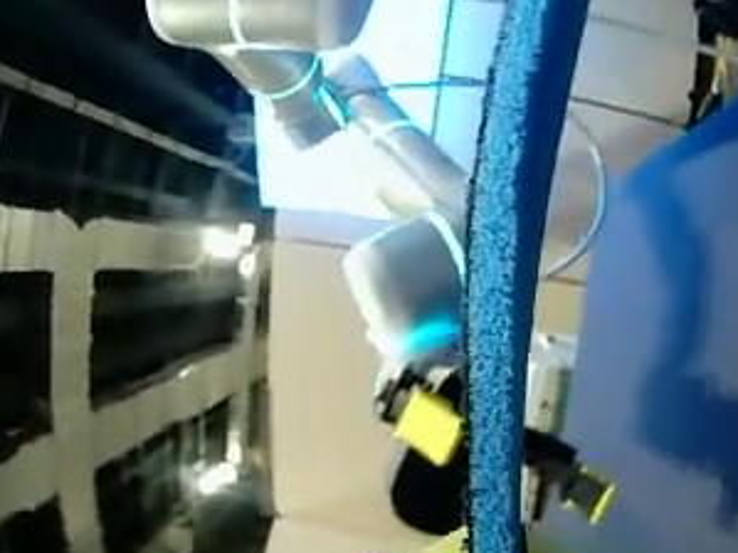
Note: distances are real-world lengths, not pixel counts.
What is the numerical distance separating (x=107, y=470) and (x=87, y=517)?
0.499 m

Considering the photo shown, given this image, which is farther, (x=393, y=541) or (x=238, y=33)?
(x=393, y=541)

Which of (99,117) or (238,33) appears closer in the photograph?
(238,33)

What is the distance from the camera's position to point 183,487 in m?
5.320

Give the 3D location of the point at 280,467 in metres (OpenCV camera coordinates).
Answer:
(-0.535, 1.039, 2.767)

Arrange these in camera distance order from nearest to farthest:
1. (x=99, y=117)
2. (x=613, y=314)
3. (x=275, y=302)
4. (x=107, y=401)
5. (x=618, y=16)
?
1. (x=613, y=314)
2. (x=618, y=16)
3. (x=275, y=302)
4. (x=99, y=117)
5. (x=107, y=401)

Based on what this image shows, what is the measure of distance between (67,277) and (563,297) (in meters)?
3.752

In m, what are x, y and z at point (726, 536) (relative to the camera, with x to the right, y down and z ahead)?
(0.293, 0.222, 0.324)

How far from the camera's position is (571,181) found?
212.2cm

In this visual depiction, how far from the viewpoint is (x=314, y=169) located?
6.245 feet

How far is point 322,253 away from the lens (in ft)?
8.047

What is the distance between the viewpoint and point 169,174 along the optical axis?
4.775m

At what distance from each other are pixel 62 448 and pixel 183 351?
1789 mm

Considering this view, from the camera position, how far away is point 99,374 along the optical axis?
4.231m

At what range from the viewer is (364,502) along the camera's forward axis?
106.09 inches

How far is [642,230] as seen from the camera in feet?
2.298

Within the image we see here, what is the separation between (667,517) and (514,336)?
54.7 centimetres

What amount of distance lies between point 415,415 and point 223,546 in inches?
242.43

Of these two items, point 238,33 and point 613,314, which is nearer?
point 238,33

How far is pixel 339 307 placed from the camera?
249.3 cm

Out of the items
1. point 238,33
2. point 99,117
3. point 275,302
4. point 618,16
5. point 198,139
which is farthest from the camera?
point 198,139

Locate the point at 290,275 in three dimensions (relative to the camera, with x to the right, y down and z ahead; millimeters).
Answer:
(-384, -10, 2511)

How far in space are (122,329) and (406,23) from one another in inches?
157.39
